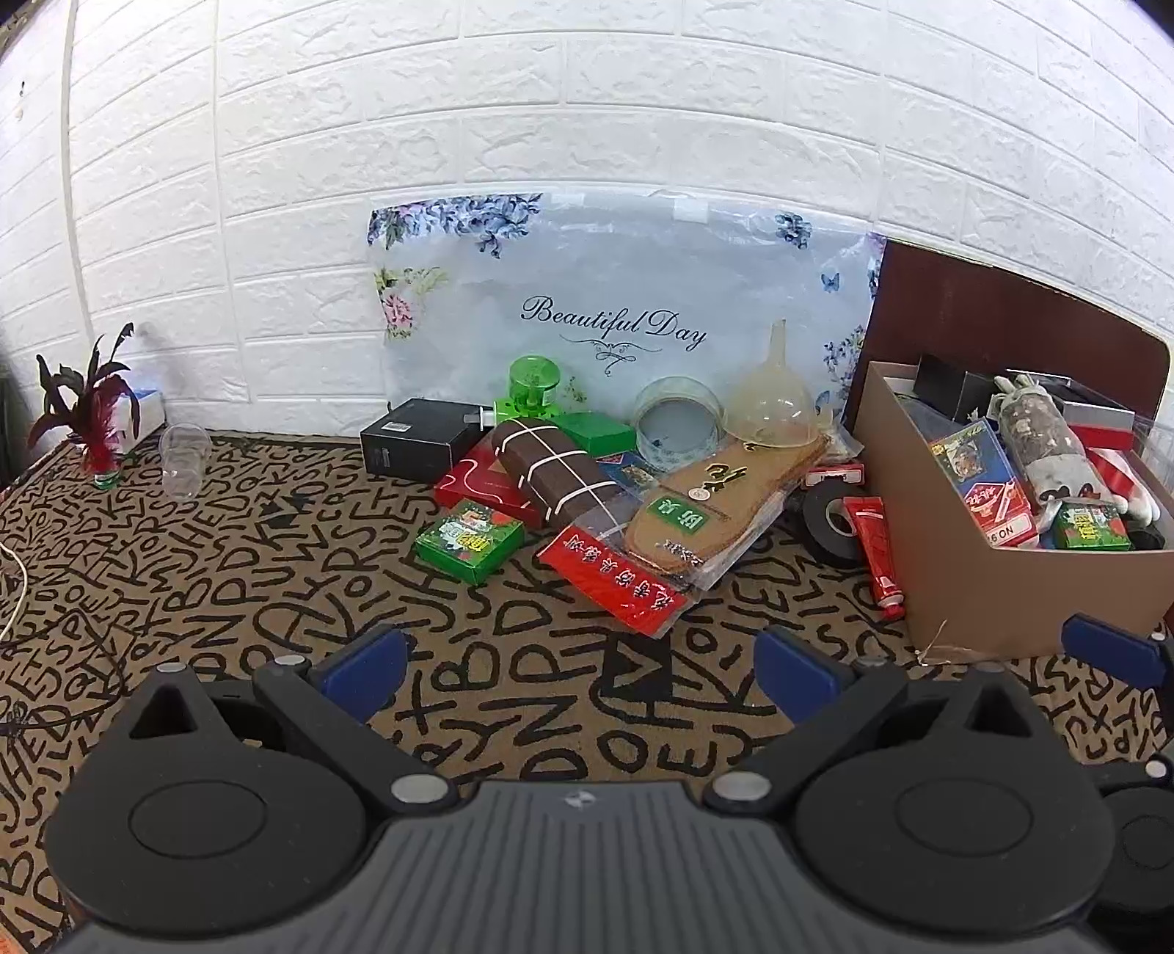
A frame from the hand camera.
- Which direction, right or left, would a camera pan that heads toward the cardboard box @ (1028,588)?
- right
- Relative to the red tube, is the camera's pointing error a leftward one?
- yes
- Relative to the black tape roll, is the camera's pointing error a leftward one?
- yes
